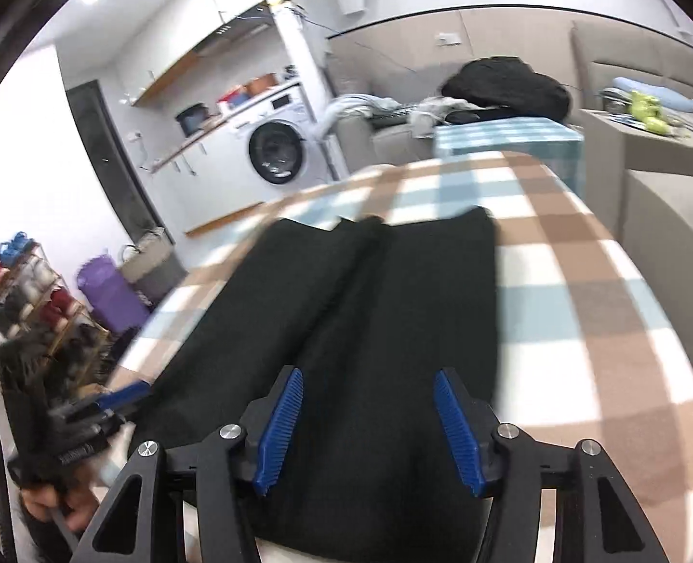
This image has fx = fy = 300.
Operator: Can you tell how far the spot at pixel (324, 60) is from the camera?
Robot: Approximately 1684 millimetres.
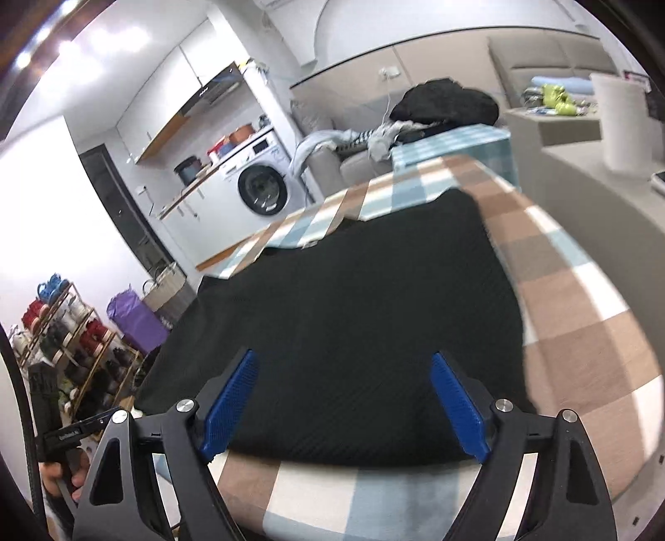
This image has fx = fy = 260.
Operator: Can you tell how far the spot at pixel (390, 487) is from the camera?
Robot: Approximately 123 millimetres.
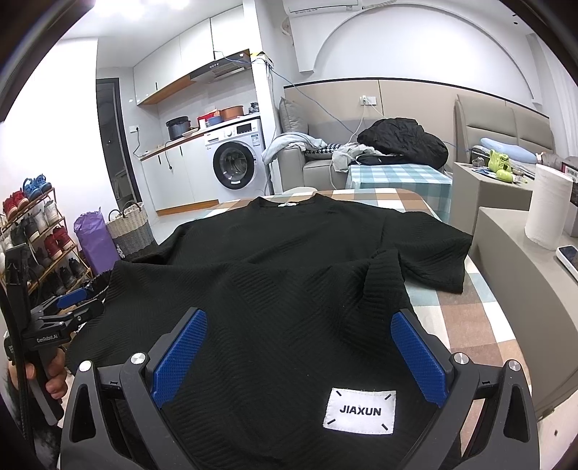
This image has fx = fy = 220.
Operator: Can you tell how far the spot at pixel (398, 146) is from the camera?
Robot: Approximately 1528 millimetres.
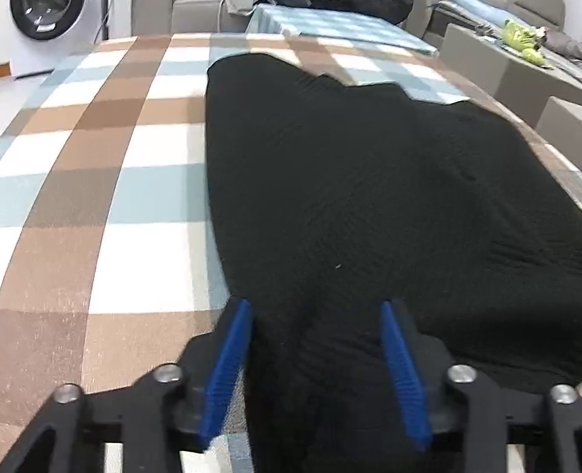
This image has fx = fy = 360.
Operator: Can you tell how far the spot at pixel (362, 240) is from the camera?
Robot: Approximately 193 millimetres.
